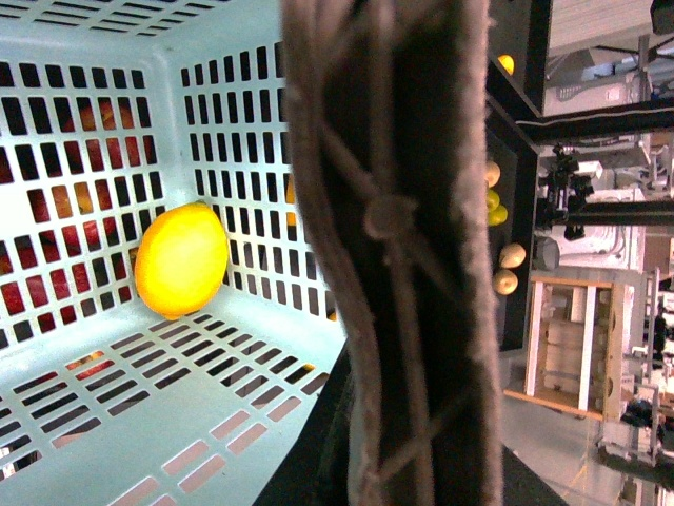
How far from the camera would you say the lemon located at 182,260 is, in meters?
approximately 0.309 m

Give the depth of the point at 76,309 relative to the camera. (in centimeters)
approximately 29.1 cm

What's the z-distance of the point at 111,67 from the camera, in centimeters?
approximately 27.6 cm

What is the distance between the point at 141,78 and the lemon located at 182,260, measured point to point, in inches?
approximately 5.1 in

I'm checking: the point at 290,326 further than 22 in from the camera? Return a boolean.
false

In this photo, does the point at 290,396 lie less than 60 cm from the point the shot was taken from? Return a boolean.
true

